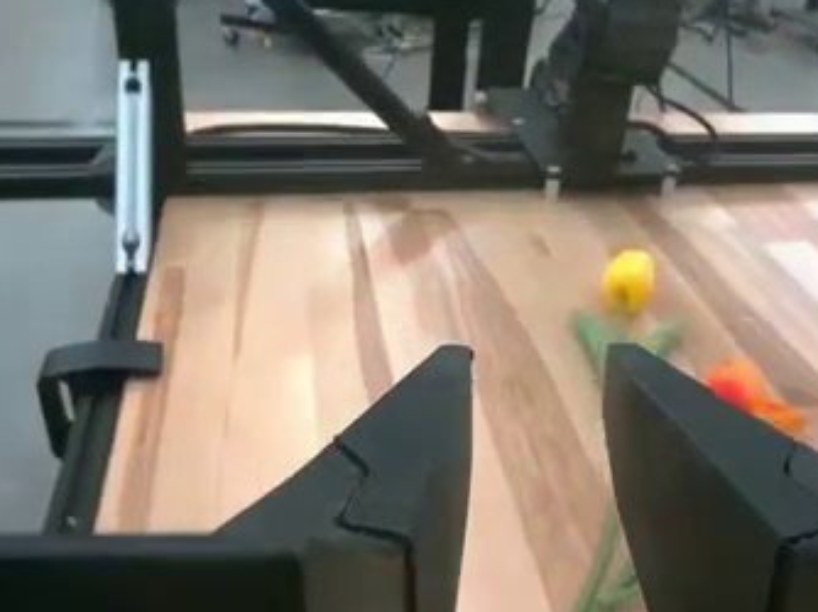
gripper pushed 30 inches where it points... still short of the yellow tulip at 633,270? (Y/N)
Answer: N.
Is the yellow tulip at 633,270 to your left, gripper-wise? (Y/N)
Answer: N.
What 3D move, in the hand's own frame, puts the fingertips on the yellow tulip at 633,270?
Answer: 3.9 inches right / 5.8 inches down / 14.9 inches forward.
